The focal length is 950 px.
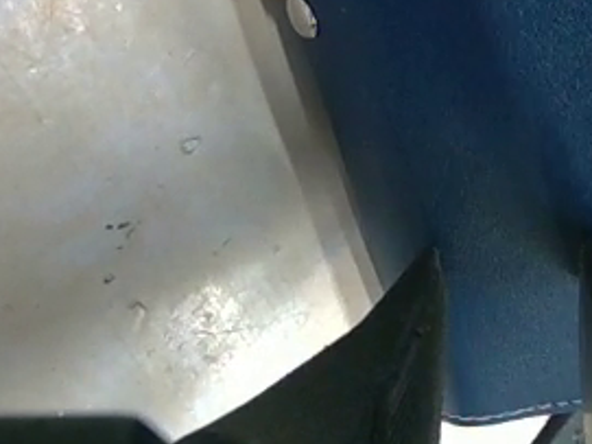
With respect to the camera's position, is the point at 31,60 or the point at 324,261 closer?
the point at 31,60

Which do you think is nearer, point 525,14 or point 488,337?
point 525,14

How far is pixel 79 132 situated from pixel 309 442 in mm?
59

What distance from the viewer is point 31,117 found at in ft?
0.39

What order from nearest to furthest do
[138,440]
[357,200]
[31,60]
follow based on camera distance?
[138,440], [31,60], [357,200]

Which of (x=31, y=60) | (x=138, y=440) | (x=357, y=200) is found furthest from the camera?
(x=357, y=200)

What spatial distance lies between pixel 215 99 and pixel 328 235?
0.116 feet

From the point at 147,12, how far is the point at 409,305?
0.05 meters

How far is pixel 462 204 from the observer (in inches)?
5.46

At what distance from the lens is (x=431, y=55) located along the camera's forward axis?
0.12 m

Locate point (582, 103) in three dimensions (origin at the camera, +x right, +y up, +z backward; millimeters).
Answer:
(39, 16, -124)

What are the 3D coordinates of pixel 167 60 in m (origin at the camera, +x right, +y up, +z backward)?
(-0.016, 0.021, -0.127)

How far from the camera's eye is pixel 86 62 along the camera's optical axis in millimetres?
120

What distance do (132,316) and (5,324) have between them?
1.8 centimetres

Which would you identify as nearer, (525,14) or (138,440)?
(138,440)

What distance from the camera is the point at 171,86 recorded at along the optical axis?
0.421 ft

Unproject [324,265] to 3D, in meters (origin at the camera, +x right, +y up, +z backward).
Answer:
(0.005, -0.007, -0.161)

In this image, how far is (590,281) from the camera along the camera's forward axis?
12.1cm

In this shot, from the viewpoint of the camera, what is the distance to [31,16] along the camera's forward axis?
0.11 meters

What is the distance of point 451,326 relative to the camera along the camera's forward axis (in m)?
0.15

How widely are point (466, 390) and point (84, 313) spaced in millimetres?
66

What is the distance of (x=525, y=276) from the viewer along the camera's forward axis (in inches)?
5.73
